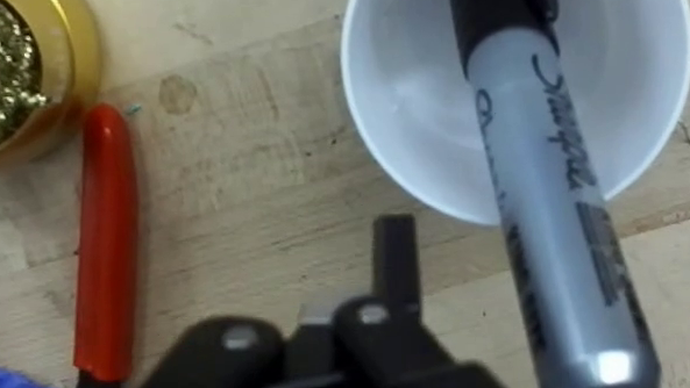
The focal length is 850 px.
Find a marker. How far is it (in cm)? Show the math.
Position in the image: (553, 144)
Edges: (492, 191), (590, 163)
Span in the image = √((590 - 492)² + (191 - 163)²) = 102 px
Actual span ≈ 2.0 cm
Depth = focal length × actual span / span in the image = 850 × 2.0 / 102 = 16.7 cm
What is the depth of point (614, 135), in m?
0.190
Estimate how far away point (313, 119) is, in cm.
26.6
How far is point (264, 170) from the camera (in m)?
0.270
